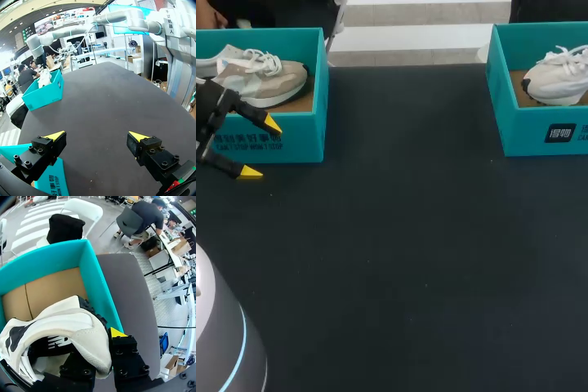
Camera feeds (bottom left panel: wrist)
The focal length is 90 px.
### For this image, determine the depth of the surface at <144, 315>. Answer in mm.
361 mm

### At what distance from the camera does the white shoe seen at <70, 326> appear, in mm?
70 mm

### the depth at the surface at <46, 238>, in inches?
23.8 in

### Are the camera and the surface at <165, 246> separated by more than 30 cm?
Yes

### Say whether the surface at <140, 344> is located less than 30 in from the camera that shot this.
Yes

